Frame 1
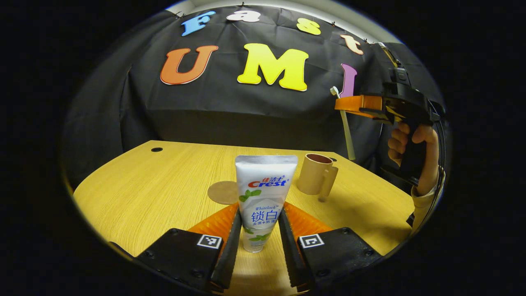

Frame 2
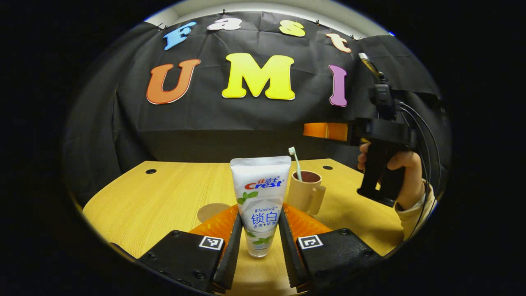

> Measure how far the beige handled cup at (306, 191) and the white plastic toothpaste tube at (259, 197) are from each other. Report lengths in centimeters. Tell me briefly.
Approximately 18.6 centimetres.
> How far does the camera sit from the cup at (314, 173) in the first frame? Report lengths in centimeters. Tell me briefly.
27.0 centimetres, roughly.
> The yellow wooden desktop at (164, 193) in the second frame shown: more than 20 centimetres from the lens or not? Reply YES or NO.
YES
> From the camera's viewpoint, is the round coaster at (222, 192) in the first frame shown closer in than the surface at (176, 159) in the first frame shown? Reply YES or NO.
YES
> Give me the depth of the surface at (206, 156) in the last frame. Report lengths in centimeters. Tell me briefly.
Maybe 56.3 centimetres.
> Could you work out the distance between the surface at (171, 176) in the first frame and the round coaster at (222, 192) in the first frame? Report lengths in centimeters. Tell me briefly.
Looks like 15.4 centimetres.
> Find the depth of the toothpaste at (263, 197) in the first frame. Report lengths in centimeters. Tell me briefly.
I'd say 9.3 centimetres.
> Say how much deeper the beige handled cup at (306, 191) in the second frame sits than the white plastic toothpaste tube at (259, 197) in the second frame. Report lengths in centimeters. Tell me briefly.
15.1 centimetres, approximately.
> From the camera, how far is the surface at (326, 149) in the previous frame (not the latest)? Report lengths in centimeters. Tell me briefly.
Maybe 72.4 centimetres.
